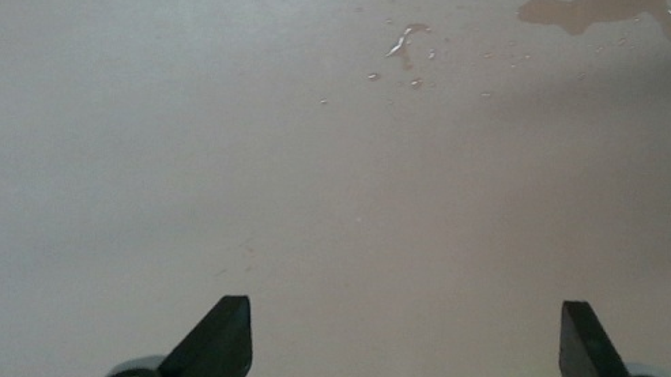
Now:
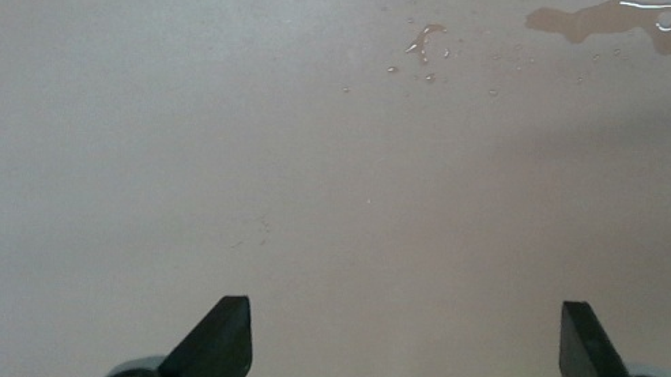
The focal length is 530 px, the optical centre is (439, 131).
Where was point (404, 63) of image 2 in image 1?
[386, 68]
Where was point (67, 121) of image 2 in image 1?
[22, 155]
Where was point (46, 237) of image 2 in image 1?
[15, 278]
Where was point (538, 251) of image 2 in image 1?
[545, 260]
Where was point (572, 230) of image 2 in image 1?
[581, 237]
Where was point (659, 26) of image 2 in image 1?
[668, 10]
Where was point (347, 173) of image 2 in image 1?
[333, 191]
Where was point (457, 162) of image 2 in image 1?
[452, 172]
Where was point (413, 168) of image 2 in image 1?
[404, 181]
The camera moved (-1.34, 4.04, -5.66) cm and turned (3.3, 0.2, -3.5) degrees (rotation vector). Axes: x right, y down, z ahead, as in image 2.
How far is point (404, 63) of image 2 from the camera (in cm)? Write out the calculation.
Match in image 1: (386, 68)
Lens distortion: small
Corrected for the turn = (386, 68) rotated by (-3.3, -0.2, 3.5) degrees = (387, 96)
Shift in y = 96 - 63 = 33 px
Pixels from centre = 96 - 131 = -35 px
Depth = (focal length * move down - pixels from centre * move ahead) / shift = (530 * 4.04 - (-35) * (-5.66)) / 33 = (2141.2 - 198.1) / 33 = 1943.1 / 33 = 58.9 cm
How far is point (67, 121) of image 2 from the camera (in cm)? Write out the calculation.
Match in image 1: (22, 155)
Lens distortion: small
Corrected for the turn = (22, 155) rotated by (-3.3, -0.2, 3.5) degrees = (16, 160)
Shift in x = 16 - 67 = -51 px
Pixels from centre = 16 - 439 = -423 px
Depth = (focal length * move right - pixels from centre * move ahead) / shift = (530 * (-1.34) - (-423) * (-5.66)) / (-51) = (-710.2 - 2394.18) / (-51) = -3104.38 / (-51) = 60.9 cm
